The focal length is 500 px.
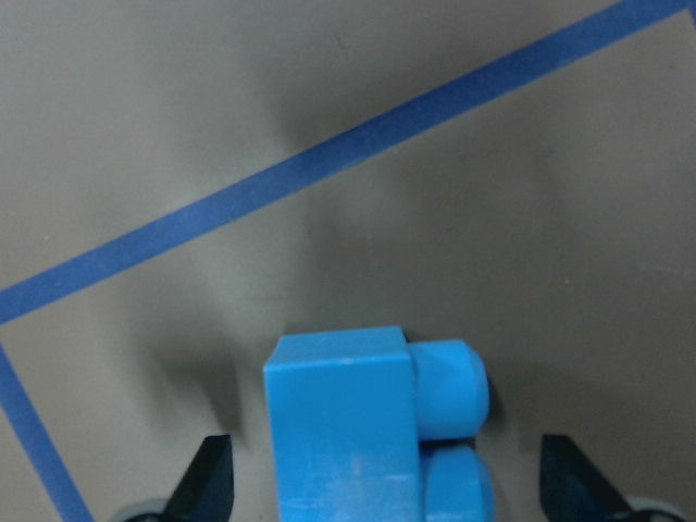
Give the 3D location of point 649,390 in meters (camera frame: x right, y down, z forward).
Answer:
(0.093, 0.040, 0.157)

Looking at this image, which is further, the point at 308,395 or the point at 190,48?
the point at 190,48

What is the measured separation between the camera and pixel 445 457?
140 millimetres

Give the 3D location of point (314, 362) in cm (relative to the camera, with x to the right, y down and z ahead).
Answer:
(-0.9, 2.4, 12.4)

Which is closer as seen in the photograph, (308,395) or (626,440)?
(308,395)

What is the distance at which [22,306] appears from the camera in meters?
0.157

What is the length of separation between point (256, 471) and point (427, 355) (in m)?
0.072

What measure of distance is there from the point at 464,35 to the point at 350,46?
1.30 inches

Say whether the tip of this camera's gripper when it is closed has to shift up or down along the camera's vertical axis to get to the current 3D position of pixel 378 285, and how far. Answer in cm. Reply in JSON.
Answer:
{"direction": "up", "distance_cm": 5.1}

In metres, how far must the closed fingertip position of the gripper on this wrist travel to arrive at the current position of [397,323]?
0.039

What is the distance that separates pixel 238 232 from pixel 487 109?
0.271 ft

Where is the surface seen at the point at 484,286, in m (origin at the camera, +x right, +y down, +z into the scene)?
(0.041, 0.007, 0.154)

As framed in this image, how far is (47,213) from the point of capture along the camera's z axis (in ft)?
0.504

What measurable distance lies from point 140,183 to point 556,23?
0.131m

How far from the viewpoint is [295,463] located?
0.125 metres

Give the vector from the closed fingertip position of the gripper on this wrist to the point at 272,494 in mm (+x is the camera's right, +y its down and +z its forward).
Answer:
(-38, 17, 3)

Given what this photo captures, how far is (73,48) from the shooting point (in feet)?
0.486

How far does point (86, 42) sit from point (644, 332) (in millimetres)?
189

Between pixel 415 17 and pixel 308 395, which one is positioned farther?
pixel 415 17

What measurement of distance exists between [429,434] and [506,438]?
0.135 feet

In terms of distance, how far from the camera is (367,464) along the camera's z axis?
0.125 meters

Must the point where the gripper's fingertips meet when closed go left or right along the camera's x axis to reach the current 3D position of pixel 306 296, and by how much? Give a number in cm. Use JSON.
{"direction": "left", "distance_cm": 2.6}

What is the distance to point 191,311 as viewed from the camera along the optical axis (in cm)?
15.7

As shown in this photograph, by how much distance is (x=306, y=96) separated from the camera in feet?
0.487

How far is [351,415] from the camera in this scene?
4.89 inches
